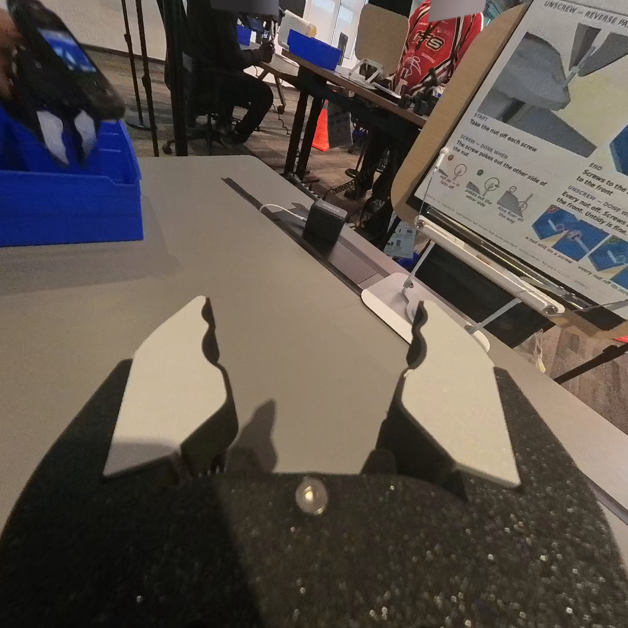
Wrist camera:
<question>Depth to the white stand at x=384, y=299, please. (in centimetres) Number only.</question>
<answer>49.0</answer>
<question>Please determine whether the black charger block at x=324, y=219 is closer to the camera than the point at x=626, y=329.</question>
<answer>No.</answer>
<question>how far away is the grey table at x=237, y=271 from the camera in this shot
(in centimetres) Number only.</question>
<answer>43.0</answer>
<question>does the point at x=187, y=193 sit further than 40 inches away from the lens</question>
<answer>No.</answer>
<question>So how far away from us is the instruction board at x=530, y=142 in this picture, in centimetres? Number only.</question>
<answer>29.2</answer>
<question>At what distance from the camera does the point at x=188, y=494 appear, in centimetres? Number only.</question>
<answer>4.9</answer>
